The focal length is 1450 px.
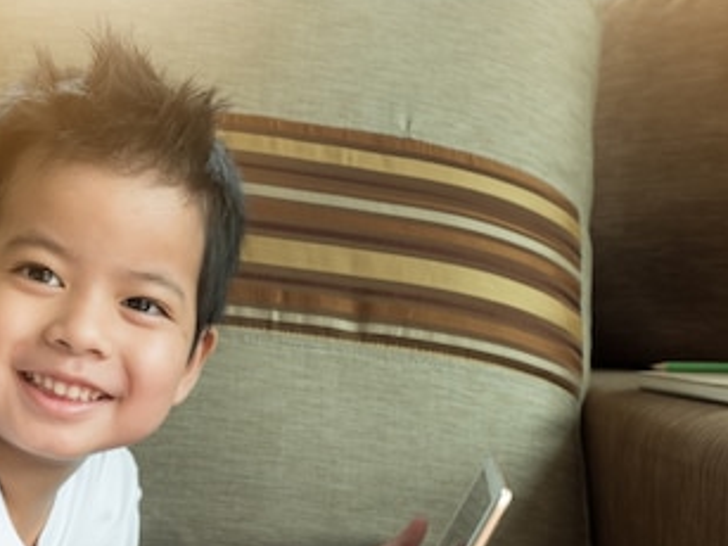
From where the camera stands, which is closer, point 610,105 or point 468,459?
point 468,459

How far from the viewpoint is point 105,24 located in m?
1.21

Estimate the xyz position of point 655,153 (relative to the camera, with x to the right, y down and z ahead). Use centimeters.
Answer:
(29, -12, 147)

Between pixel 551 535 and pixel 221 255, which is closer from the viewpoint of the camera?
pixel 221 255

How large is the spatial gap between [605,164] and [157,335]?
0.72 m

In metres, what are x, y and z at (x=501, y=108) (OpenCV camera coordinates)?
(0.12, -0.14, 1.24)

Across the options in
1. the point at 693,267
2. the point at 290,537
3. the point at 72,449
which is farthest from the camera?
the point at 693,267

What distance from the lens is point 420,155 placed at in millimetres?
1200

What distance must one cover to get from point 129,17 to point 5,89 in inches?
4.7

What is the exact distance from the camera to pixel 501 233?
3.95ft

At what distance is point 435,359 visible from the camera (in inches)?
45.3

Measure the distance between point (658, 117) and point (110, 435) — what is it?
2.56 ft

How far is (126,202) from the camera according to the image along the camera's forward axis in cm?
90

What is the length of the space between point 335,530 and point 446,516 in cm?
9

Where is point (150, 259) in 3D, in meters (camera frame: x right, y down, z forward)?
(-0.13, -0.01, 0.90)

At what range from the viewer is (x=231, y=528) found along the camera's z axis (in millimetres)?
1099

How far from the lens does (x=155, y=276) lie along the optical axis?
903mm

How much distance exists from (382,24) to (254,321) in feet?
0.93

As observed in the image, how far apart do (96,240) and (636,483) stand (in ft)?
1.51

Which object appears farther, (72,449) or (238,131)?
(238,131)

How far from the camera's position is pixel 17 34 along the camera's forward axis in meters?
1.22

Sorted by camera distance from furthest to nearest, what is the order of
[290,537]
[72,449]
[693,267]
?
[693,267] → [290,537] → [72,449]

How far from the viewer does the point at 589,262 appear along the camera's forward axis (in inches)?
51.8
